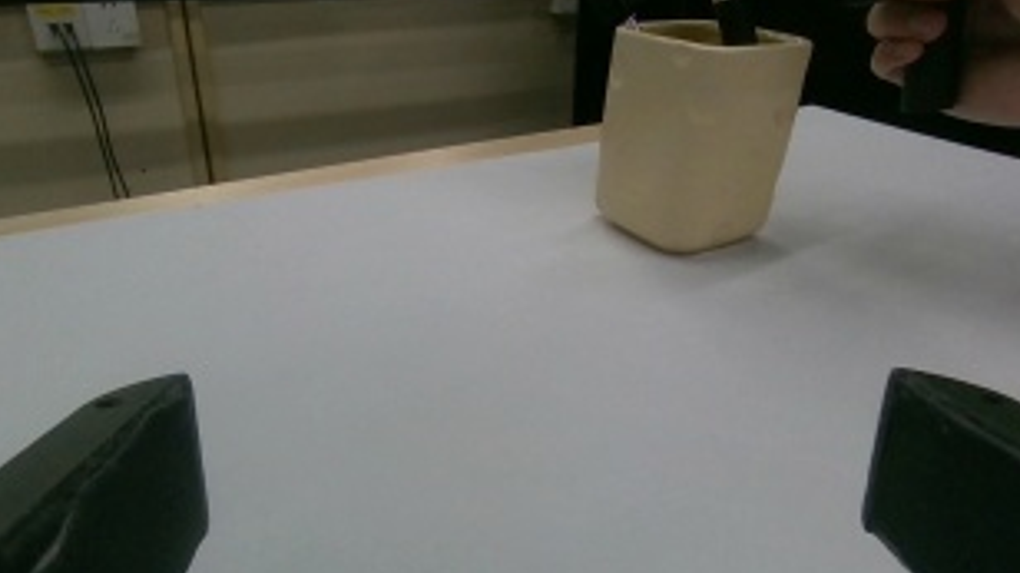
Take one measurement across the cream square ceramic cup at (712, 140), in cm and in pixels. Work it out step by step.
Physical size ≈ 9.6 cm
Endpoints: (604, 122), (784, 152)
Size in the image = sqrt((784 - 604)^2 + (152 - 122)^2) = 182 px
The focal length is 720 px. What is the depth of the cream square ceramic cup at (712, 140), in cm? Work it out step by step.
Depth = focal length * physical size / size in the image = 720 * 9.6 / 182 = 38.0 cm
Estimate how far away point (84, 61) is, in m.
1.27
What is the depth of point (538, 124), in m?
1.89
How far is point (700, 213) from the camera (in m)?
0.38
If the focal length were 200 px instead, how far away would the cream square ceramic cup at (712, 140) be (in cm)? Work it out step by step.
Depth = focal length * physical size / size in the image = 200 * 9.6 / 182 = 10.5 cm
